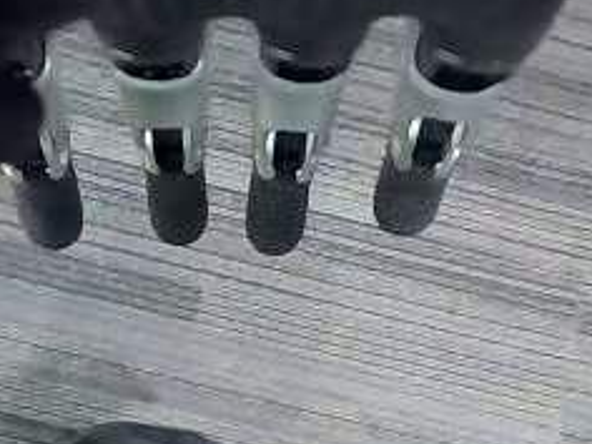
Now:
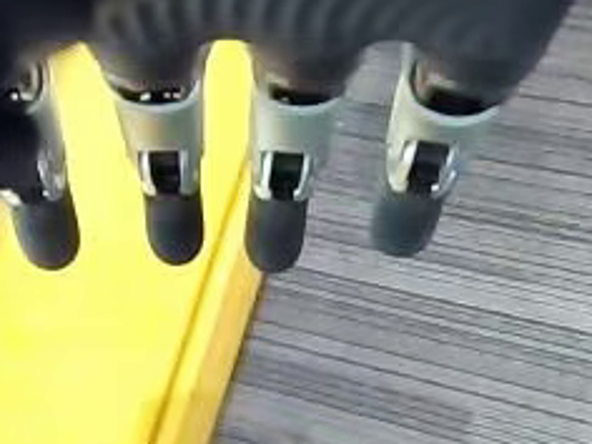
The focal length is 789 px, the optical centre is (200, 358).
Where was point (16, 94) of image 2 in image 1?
on the gripper
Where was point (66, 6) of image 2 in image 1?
on the gripper
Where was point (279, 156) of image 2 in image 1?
on the gripper
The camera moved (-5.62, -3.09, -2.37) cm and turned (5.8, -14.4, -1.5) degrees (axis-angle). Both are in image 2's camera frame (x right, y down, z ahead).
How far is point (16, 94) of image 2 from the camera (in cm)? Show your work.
Match in image 1: it moves with the camera, so can't triangulate
Depth: about 7.0 cm
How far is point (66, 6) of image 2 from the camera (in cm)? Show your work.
Match in image 1: it moves with the camera, so can't triangulate
Depth: about 6.8 cm
